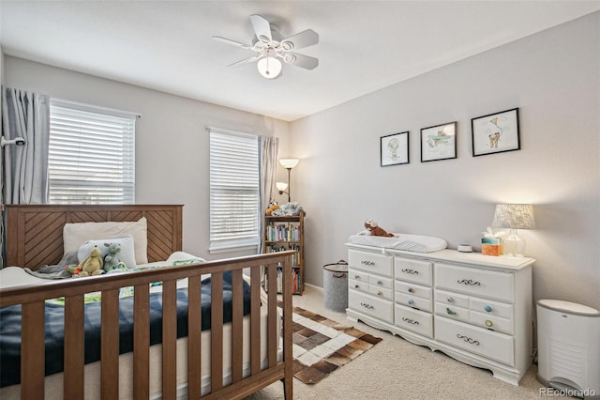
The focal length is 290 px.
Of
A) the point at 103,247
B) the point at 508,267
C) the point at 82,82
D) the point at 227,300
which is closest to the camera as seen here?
the point at 227,300

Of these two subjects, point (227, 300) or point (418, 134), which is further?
point (418, 134)

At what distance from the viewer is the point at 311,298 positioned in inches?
148

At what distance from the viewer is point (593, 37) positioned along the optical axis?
2.02 metres

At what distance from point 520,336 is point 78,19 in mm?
3848

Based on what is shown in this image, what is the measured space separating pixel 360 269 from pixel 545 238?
1.53m

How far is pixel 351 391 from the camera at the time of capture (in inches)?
74.8

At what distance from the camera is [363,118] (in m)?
3.57

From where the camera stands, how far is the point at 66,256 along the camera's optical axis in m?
2.47

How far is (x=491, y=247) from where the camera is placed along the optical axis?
2.30m

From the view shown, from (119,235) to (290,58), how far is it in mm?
2240

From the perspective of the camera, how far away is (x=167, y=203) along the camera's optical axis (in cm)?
342

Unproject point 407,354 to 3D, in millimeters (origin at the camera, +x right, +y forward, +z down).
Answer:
(876, 2354, 1258)

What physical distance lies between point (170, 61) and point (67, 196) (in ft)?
5.41

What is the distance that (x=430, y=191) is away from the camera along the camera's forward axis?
2932 millimetres

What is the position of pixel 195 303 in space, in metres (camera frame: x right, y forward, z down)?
(-0.52, 1.44, 0.52)

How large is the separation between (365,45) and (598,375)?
2.77 m

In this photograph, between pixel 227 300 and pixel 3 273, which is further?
pixel 3 273

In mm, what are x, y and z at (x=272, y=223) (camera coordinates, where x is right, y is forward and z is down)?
(-401, 4184, 333)

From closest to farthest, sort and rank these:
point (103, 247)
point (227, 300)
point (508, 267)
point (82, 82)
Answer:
point (227, 300) → point (508, 267) → point (103, 247) → point (82, 82)

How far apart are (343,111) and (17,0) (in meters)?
3.10

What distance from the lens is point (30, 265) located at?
2494 mm

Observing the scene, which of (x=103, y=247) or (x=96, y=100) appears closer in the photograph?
(x=103, y=247)
